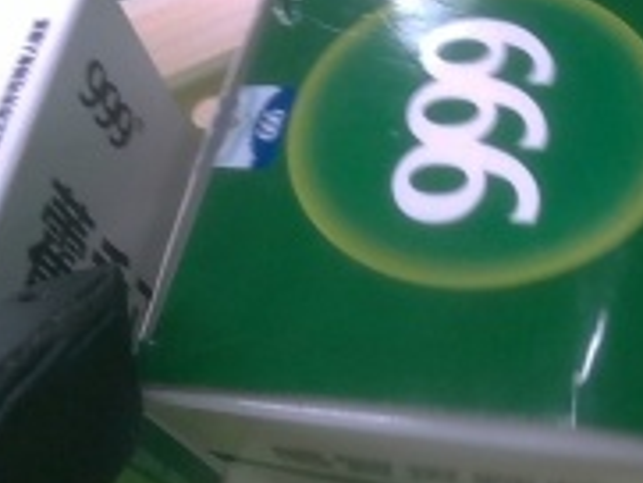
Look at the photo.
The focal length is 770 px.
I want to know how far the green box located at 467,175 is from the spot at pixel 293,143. Just about 2.6 cm.
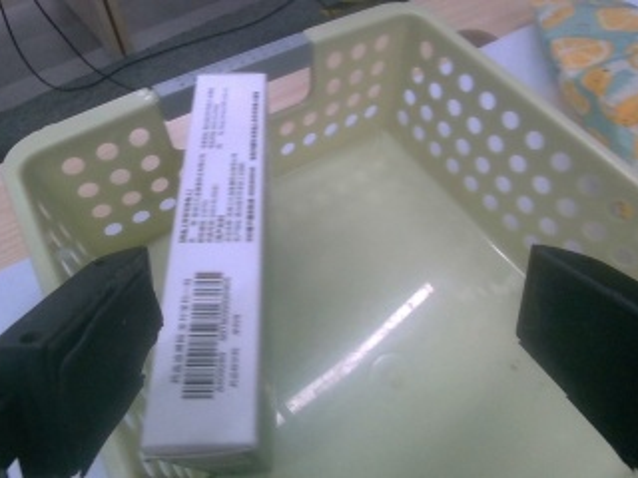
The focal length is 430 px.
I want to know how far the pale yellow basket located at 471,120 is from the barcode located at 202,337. Just about 17.7 cm.
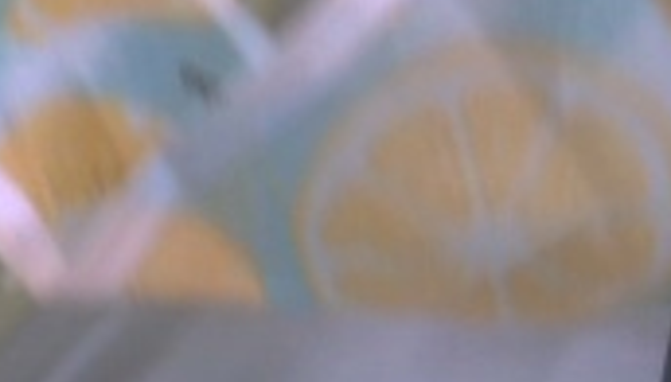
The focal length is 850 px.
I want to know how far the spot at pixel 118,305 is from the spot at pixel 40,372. Just about 2.4 cm.
